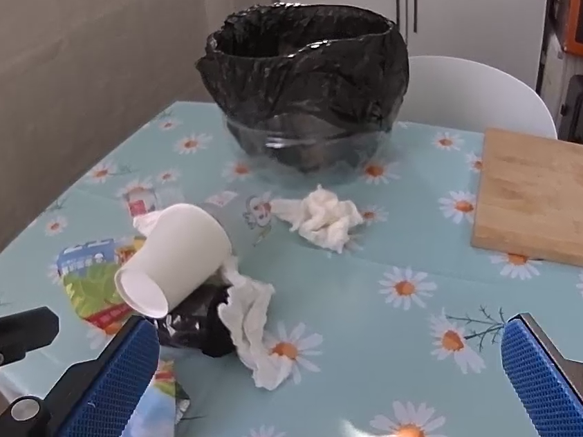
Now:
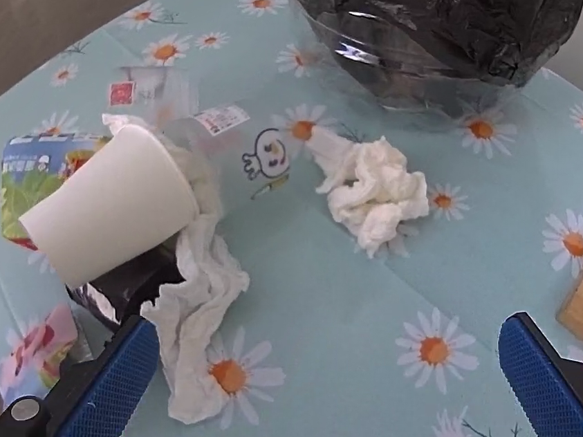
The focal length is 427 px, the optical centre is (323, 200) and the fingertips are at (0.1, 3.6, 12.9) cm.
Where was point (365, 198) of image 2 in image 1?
[322, 222]
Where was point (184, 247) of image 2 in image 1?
[229, 272]
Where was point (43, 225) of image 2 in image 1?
[138, 276]
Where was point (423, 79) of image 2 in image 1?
[330, 145]
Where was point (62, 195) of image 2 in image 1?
[143, 255]
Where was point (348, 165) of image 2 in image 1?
[304, 209]
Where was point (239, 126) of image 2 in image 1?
[234, 198]
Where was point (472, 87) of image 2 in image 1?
[360, 139]
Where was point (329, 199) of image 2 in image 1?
[300, 231]
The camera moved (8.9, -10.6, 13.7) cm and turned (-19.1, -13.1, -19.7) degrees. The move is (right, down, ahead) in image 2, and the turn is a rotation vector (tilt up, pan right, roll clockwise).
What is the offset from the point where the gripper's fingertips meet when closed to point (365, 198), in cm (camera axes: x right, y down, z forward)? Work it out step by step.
Same point in image 1: (322, 222)
Lens distortion: small
Without the rotation = (322, 222) rotated by (19.1, 13.1, 19.7) degrees = (440, 93)
Parallax in y = 93 − 198 = -105 px
Pixels from centre = 93 − 200 = -107 px
Depth = (focal length × move down − pixels from centre × move ahead) / parallax = (427 × (-10.6) − (-107) × 13.7) / (-105) = (-4526.2 − (-1465.9)) / (-105) = -3060.3 / (-105) = 29.1 cm
Right of the camera = (x − centre x) × depth / focal length = (365 − 323) × 29.1 / 427 = 2.9 cm
Down from the camera = (y − centre y) × depth / focal length = (198 − 200) × 29.1 / 427 = -0.1 cm
Offset = (right, down, depth) − fingertips = (2.9, -0.1, 29.1) − (0.1, 3.6, 12.9) = (2.8, -3.7, 16.2) cm
Between the fingers? no
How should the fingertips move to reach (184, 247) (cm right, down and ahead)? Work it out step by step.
Same point in image 1: (229, 272)
Lens distortion: small
Without the rotation = (229, 272) rotated by (19.1, 13.1, 19.7) degrees = (333, 112)
Parallax in x = 333 − 184 = 149 px
Pixels from centre = 333 − 323 = 10 px
Depth = (focal length × move right − pixels from centre × move ahead) / parallax = (427 × 8.9 − 10 × 13.7) / 149 = (3800.3 − 137) / 149 = 3663.3 / 149 = 24.6 cm
Right of the camera ≈ -8.3 cm
Down from the camera ≈ 2.9 cm
Offset = (right, down, depth) − fingertips = (-8.3, 2.9, 24.6) − (0.1, 3.6, 12.9) = (-8.4, -0.7, 11.7) cm
Between the fingers? no
